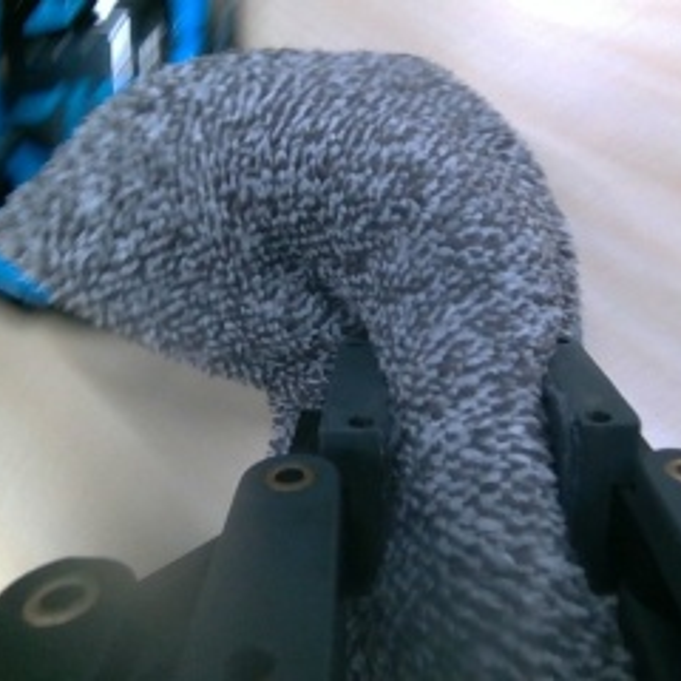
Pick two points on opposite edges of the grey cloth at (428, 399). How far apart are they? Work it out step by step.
Physical span ≈ 9.7 cm
Edge pixels: (157, 72), (613, 622)
Apparent span = √((613 - 157)² + (622 - 72)²) = 714 px
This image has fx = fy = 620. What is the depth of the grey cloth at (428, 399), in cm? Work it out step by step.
Depth = focal length × physical span / apparent span = 620 × 9.7 / 714 = 8.4 cm
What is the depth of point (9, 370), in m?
0.14
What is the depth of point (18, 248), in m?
0.09
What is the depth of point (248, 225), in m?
0.09
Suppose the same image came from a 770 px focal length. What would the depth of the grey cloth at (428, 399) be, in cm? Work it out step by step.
Depth = focal length × physical span / apparent span = 770 × 9.7 / 714 = 10.5 cm
